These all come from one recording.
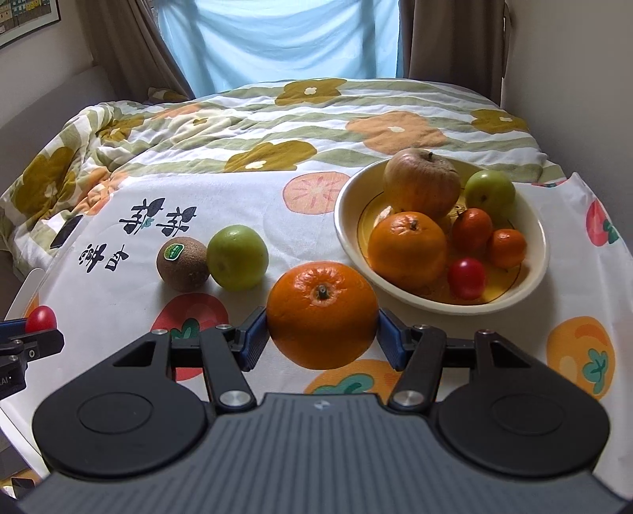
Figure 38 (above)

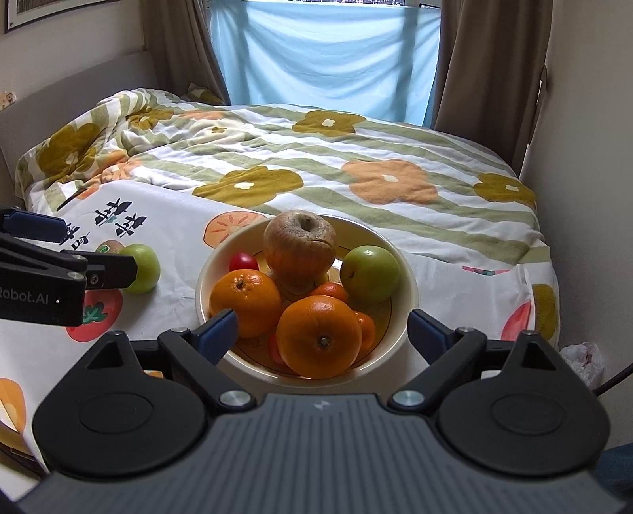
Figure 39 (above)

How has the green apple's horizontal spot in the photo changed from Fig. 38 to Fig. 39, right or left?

right

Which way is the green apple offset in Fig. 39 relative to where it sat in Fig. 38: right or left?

right

